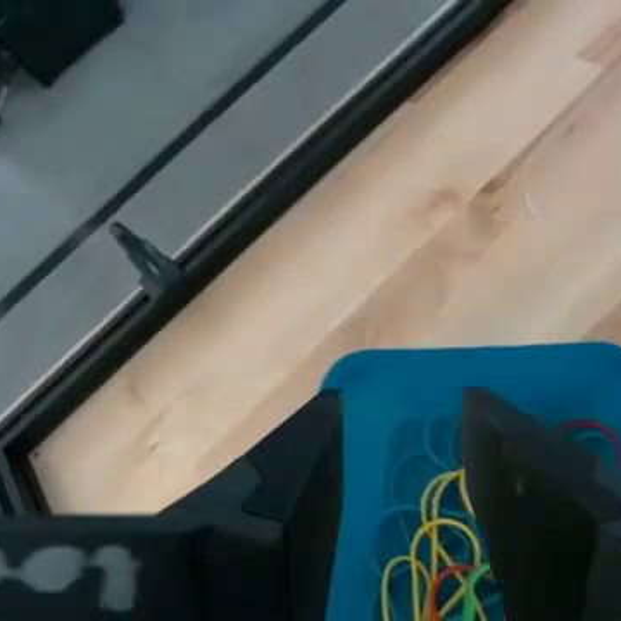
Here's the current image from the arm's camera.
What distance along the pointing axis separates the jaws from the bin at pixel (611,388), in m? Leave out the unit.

0.11

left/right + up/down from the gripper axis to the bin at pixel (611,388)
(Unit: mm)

93 right / 49 down

